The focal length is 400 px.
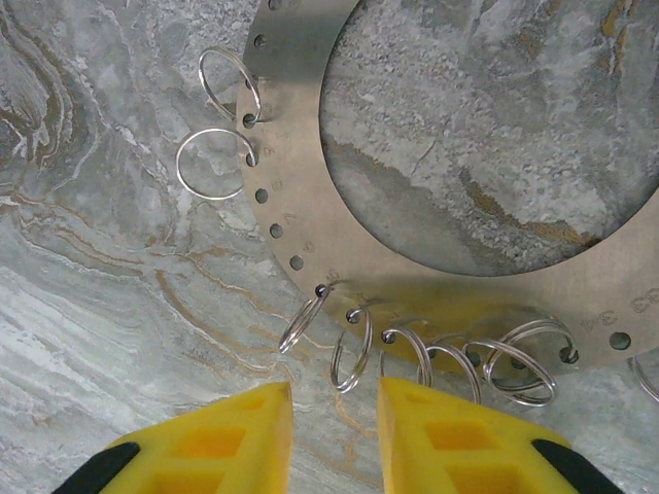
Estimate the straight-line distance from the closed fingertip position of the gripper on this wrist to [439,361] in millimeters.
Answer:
33

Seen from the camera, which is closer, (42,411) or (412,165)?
(412,165)

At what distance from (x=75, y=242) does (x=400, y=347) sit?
12.5 centimetres

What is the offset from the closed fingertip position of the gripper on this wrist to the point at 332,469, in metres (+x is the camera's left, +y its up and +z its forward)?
(0.001, -0.034, 0.031)

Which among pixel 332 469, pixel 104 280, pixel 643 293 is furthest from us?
pixel 104 280

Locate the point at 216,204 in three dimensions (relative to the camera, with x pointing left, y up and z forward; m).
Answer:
(0.037, 0.014, 0.129)

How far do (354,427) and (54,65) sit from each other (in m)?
0.164

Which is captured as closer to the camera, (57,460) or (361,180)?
(361,180)

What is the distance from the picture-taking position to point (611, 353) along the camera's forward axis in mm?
97

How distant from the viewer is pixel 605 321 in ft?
0.319

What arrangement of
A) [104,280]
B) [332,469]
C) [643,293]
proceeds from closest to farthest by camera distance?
[643,293]
[332,469]
[104,280]

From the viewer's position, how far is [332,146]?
0.379 feet

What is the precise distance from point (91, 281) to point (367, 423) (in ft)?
0.367

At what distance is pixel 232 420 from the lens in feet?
0.237

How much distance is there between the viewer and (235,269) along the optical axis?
5.08 inches

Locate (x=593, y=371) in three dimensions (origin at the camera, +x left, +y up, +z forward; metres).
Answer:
(-0.065, -0.031, 0.099)

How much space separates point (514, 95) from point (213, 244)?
0.318 ft

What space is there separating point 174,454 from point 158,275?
87mm

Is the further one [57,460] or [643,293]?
[57,460]

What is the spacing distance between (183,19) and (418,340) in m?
0.122

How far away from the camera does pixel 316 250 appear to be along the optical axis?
117mm

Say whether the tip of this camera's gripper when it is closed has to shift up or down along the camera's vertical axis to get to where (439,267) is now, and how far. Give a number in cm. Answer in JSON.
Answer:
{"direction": "up", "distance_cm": 3.0}

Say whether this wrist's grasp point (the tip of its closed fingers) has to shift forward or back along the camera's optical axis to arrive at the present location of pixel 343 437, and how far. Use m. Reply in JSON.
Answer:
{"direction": "forward", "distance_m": 0.029}

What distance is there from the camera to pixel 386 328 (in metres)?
0.114

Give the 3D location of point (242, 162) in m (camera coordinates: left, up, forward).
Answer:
(0.027, 0.026, 0.124)

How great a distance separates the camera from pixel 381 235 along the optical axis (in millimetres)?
113

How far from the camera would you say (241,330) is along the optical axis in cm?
13.0
